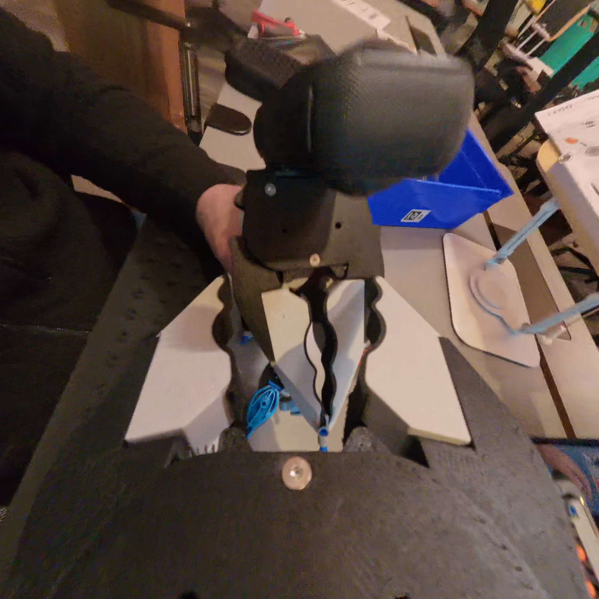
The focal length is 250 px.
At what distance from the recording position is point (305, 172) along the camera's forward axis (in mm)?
127

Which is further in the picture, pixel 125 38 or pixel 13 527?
pixel 125 38

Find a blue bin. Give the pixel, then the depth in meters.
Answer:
[454, 197], 0.385 meters

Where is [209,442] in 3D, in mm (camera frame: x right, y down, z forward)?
(-25, 39, 68)

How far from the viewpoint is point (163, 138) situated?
22.7 cm

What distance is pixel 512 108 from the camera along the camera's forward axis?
2145 millimetres

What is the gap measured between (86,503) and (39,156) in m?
0.344

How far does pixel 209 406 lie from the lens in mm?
65

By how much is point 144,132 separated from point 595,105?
57.3 cm

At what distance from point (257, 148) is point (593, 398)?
24.43 inches

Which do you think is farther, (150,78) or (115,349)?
(150,78)

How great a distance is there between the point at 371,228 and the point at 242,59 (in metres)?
0.510

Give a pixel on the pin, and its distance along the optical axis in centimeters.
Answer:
[323, 434], 15.9 centimeters

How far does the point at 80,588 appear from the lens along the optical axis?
0.120 feet

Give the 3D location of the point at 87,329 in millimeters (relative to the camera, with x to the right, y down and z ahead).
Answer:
(-189, 27, 224)

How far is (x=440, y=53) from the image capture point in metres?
1.084

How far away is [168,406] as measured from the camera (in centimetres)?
6.5

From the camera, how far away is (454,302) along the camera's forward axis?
400 millimetres

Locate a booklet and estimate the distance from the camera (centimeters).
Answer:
[577, 123], 34.7 centimeters

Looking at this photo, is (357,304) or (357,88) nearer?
(357,88)
